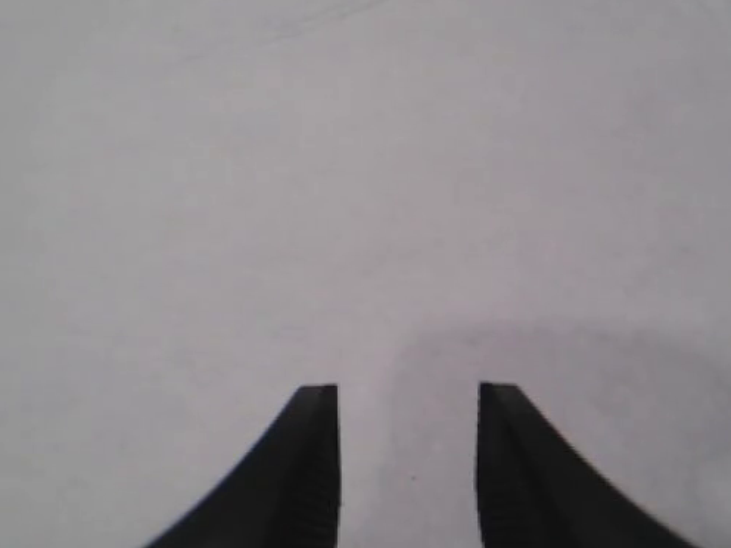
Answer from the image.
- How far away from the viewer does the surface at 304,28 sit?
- I'd say 0.283 m.
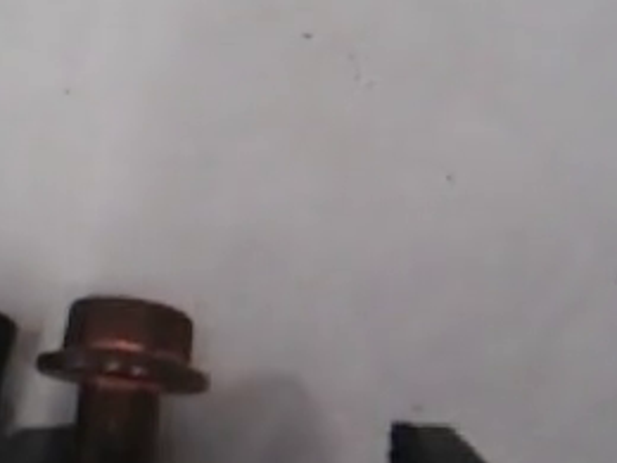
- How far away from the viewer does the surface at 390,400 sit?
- I'd say 0.156 m.
